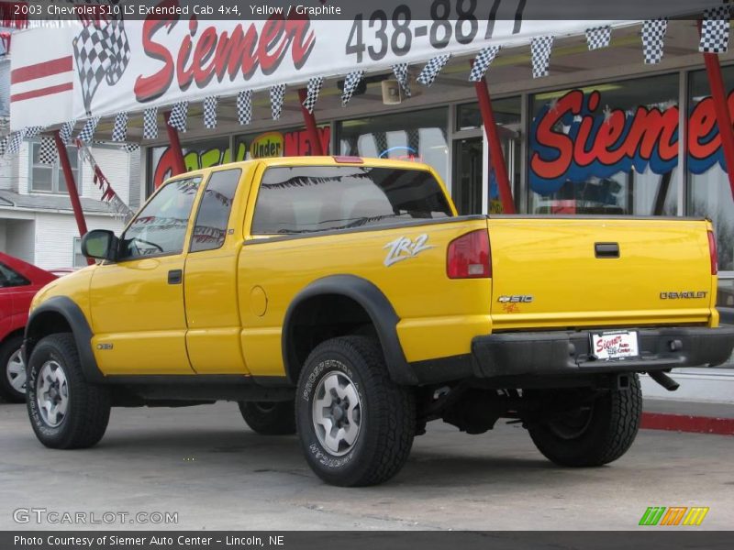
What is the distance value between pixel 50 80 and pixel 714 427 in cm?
1173

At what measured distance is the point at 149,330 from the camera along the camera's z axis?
8.80 m

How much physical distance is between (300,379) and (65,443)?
268cm

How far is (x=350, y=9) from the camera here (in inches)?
540

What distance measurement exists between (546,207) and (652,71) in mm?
2078

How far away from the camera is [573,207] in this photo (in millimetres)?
14703

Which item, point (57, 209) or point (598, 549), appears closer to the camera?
point (598, 549)

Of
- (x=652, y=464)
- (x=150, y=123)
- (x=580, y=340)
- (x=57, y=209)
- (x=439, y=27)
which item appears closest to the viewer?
(x=580, y=340)

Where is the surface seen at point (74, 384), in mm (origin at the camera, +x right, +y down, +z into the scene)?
(-2121, 796, 9406)

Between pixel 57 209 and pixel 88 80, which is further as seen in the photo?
pixel 57 209

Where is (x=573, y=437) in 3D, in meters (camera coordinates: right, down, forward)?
(1.33, 1.05, 8.32)

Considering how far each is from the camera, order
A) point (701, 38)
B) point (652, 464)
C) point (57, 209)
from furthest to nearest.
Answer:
point (57, 209) → point (701, 38) → point (652, 464)

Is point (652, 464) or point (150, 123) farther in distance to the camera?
point (150, 123)

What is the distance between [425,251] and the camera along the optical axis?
6.84 m

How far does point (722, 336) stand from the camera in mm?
7371

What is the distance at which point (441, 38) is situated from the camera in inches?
493

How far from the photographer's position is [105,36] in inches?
698

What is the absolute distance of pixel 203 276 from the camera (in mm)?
8312

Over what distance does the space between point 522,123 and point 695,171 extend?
253 cm

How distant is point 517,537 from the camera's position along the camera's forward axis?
586cm

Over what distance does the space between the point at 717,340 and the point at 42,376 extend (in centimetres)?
510

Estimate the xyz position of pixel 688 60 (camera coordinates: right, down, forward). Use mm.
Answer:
(3331, -2219, 13422)

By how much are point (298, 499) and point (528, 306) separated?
1.65 m
